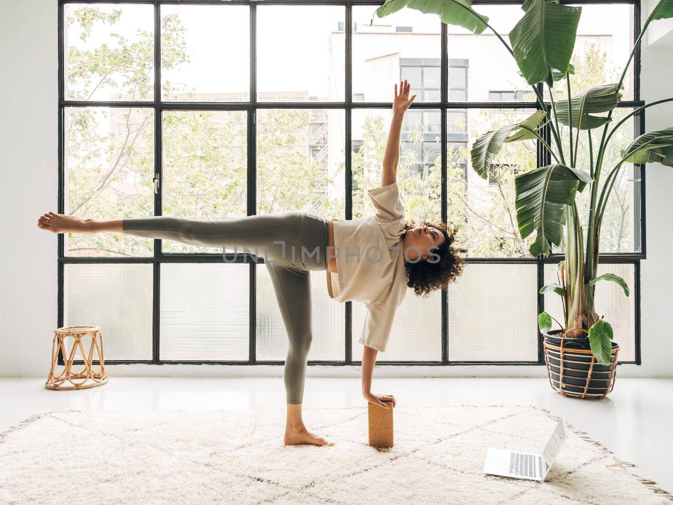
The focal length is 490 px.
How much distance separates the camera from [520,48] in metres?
2.63

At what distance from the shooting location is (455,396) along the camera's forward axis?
3.11 metres

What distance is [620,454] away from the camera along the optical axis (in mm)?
2174

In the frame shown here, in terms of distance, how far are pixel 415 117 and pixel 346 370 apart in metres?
1.96

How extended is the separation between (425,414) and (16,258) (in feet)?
10.1

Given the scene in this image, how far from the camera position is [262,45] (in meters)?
3.64

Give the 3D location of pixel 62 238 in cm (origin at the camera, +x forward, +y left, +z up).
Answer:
(357, 202, 11)

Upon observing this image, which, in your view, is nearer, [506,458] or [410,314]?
[506,458]

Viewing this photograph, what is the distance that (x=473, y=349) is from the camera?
12.0 ft

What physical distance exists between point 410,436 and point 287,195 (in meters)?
1.96

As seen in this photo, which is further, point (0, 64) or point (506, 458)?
point (0, 64)

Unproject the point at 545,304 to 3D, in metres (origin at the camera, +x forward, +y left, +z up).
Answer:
(3.65, -1.55, -0.39)

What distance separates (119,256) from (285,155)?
1440mm

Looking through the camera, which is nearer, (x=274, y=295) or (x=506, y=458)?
(x=506, y=458)

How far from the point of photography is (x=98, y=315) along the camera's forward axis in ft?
11.8

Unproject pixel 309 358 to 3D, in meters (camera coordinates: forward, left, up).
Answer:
(3.68, 0.21, -0.80)

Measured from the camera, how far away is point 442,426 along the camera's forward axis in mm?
2500

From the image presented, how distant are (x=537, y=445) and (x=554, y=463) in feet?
0.69

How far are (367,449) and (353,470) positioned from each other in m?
0.23

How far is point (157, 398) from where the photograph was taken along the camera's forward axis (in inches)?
119

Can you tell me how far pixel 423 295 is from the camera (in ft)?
8.00
